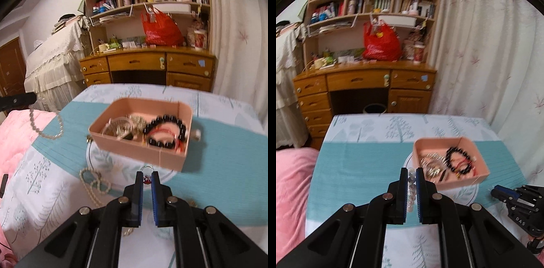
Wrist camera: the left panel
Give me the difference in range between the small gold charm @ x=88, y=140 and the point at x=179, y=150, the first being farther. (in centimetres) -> 6
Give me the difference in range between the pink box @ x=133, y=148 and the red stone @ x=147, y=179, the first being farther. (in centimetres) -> 7
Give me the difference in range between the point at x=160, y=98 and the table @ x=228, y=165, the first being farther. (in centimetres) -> 18
